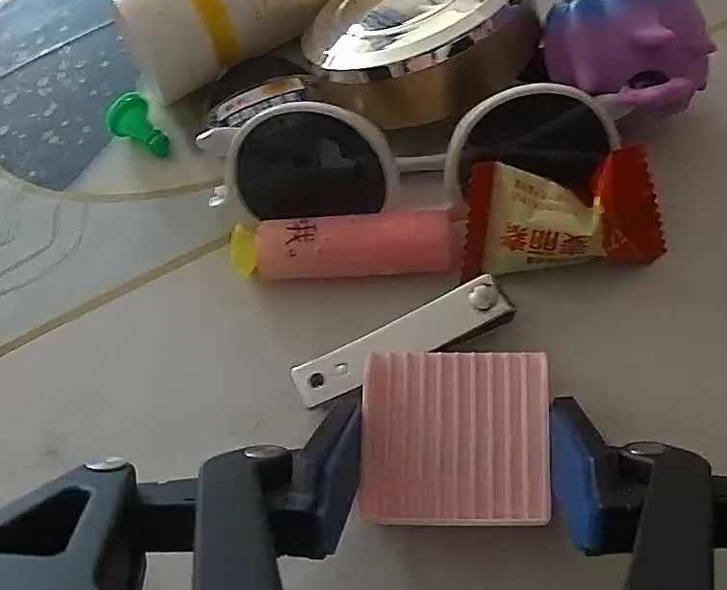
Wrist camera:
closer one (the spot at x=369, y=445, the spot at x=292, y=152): the spot at x=369, y=445
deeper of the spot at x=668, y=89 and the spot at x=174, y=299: the spot at x=174, y=299
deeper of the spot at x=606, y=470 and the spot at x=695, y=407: the spot at x=695, y=407
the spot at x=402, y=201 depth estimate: 8.0 inches
